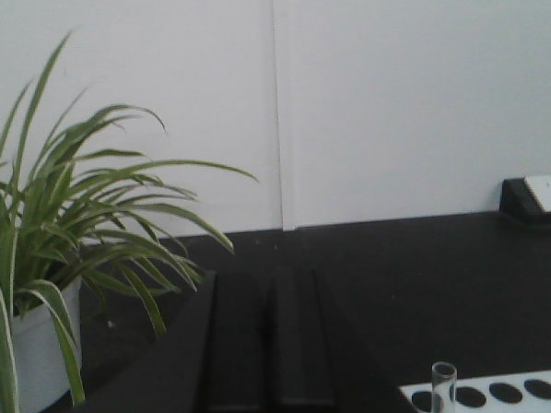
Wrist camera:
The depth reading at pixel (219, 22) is 77 centimeters.
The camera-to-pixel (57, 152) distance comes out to 54 centimeters.
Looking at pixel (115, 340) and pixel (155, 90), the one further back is pixel (155, 90).
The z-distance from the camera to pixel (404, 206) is 93 centimeters.
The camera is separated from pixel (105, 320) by 64 centimeters.
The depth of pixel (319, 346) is 8 centimeters.
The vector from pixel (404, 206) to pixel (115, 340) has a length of 60 centimeters.
